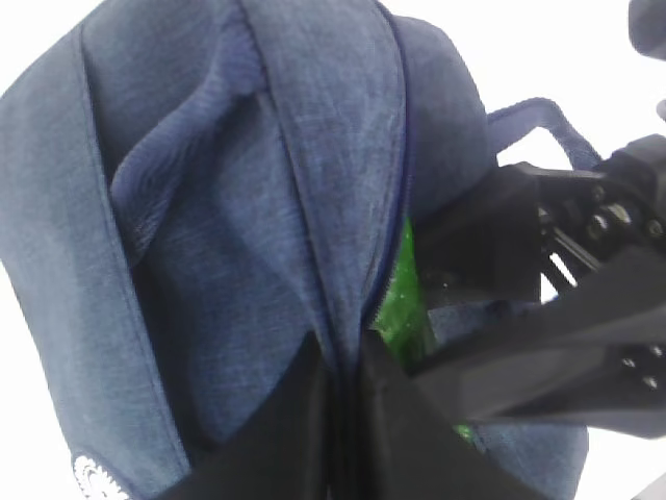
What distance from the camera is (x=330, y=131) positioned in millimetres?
105

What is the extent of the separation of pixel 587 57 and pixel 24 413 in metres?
0.62

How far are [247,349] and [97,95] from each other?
2.81 inches

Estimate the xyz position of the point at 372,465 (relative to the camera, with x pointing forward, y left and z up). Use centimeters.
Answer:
(7.1, -0.5, -3.2)

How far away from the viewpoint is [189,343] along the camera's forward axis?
0.13m

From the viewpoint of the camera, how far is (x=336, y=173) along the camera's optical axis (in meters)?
0.10

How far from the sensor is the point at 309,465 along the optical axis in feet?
0.23

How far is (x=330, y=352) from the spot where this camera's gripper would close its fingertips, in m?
0.03

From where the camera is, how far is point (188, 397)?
132mm

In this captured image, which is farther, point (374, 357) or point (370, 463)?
point (374, 357)

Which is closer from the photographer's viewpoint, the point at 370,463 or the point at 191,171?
the point at 370,463

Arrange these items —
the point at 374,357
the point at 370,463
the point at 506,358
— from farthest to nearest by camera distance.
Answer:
the point at 506,358 → the point at 374,357 → the point at 370,463

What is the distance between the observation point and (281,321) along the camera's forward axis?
0.12 meters

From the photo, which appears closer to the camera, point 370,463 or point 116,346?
point 370,463

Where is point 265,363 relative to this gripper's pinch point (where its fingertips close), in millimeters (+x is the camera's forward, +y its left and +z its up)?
(1, 19, 5)

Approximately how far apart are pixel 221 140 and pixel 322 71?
1.04 inches

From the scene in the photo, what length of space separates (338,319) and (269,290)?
0.90 inches

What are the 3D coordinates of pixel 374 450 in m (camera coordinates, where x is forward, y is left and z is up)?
(0.073, -0.006, -0.031)

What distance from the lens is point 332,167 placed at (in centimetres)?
10.4

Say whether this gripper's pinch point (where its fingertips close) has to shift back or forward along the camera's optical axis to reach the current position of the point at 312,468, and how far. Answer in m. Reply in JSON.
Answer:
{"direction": "back", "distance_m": 0.052}

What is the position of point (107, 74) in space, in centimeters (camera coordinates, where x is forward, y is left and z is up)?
(12.4, 5.4, 3.8)

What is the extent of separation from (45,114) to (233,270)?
62mm

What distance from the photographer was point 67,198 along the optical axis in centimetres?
12.6

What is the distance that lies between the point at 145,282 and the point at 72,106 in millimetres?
46

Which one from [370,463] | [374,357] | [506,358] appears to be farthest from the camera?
[506,358]

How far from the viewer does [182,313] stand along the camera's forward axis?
0.429 ft

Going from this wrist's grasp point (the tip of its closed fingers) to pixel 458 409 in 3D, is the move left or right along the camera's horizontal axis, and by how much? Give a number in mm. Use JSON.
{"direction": "right", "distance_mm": 33}
